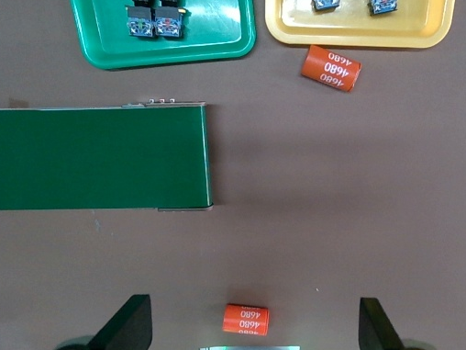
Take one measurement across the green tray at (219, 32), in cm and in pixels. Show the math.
True size ≈ 25.2 cm
Opposite edges: (73, 11), (252, 11)
Size in the image = 252 − 73 = 179 px
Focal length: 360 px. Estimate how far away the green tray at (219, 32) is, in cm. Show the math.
Distance = focal length × true size ÷ size in the image = 360 × 25.2 ÷ 179 = 50.7 cm
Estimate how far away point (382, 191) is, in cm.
60.4
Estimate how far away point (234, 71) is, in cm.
54.5
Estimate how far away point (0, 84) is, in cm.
54.7
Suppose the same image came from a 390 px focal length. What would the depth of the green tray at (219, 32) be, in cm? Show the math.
Distance = focal length × true size ÷ size in the image = 390 × 25.2 ÷ 179 = 54.9 cm
